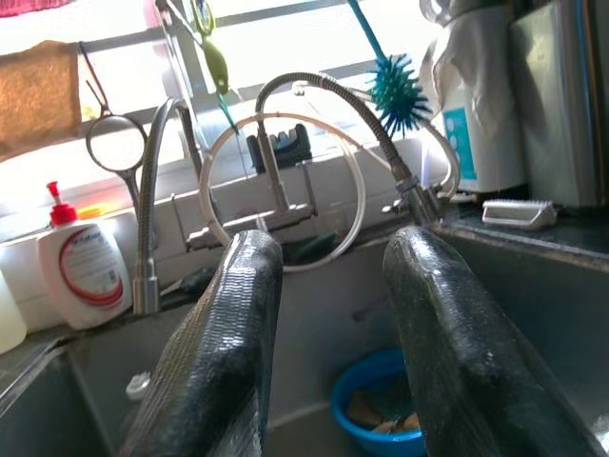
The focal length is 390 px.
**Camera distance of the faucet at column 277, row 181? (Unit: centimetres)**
53.3 cm

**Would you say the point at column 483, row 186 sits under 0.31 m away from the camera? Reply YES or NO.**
NO

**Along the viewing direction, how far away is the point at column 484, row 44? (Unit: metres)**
0.464 m

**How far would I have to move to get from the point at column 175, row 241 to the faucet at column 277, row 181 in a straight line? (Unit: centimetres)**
16.8 cm

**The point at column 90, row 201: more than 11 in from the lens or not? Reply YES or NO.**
YES

